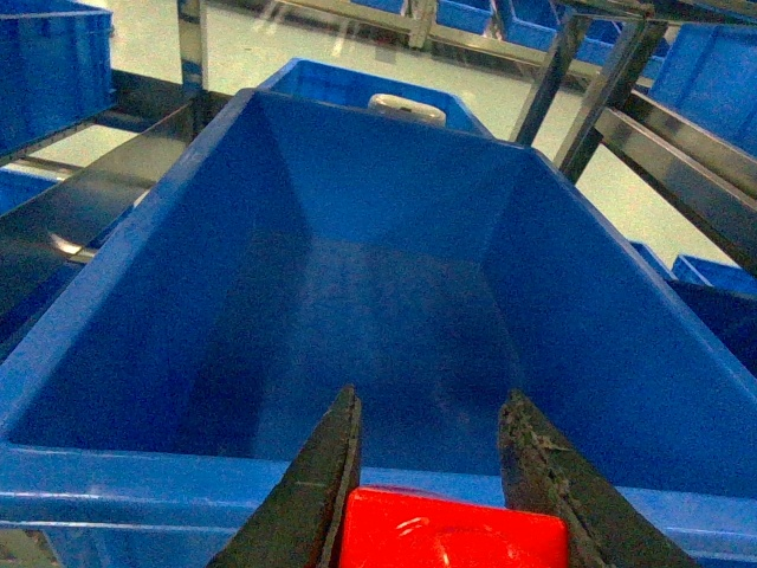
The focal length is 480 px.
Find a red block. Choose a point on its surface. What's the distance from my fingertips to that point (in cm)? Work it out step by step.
Where the fingertips would meet: at (430, 403), depth ≈ 10.1 cm
Red block: at (455, 533), depth ≈ 6.5 cm
Ahead = object depth - fingertip depth = 6.5 - 10.1 = -3.6 cm
Right of the fingertips ≈ 0.0 cm
Down from the fingertips ≈ 1.0 cm
Total distance = √(ahead² + right² + down²) = √((-3.6)² + 0.0² + 1.0²) = 3.7 cm
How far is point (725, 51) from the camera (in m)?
0.818
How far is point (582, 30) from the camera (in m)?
0.844
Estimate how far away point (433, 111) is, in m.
0.804
